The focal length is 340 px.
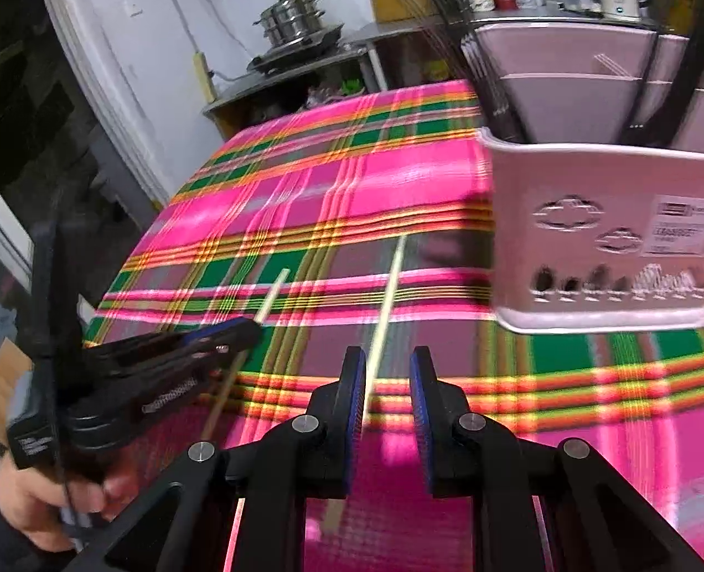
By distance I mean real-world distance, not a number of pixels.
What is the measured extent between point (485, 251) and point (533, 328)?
68mm

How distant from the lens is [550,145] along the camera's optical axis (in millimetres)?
92

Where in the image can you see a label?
[690, 225]

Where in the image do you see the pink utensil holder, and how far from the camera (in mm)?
[624, 234], 105 mm

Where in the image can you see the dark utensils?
(690,46)

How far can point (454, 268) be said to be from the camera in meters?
0.212

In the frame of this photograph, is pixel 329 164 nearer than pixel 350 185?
No

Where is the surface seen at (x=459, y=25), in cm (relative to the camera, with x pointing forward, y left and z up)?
(9.1, -3.6, 9.3)

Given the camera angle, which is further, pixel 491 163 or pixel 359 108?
pixel 359 108

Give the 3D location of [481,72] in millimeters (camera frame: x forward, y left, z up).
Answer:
(100, -46, 78)

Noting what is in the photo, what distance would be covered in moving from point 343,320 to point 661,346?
19.4cm

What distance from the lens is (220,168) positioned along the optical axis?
500 mm

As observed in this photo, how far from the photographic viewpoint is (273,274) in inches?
10.79

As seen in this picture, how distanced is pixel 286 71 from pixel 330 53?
171 mm

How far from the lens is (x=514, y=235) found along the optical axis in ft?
0.425

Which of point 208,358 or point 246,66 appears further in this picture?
point 246,66

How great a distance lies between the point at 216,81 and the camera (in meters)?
1.236

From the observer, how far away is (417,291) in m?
0.210

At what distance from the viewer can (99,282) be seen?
2040 millimetres

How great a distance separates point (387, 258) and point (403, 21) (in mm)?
1323
